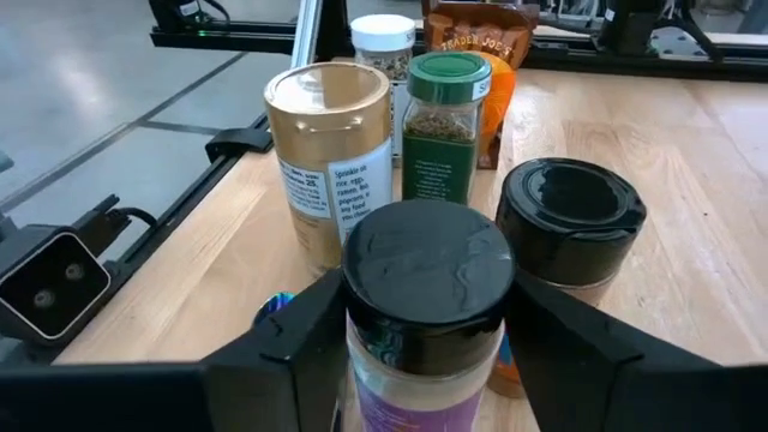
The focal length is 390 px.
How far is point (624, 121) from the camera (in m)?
0.376
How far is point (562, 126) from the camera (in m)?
0.373
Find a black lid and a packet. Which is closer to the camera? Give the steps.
Black lid: at (427, 263), depth ≈ 9.6 cm
Packet: at (484, 28), depth ≈ 25.5 cm
Compare the depths: 9.6 < 25.5
Answer: black lid
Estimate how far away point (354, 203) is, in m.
0.191
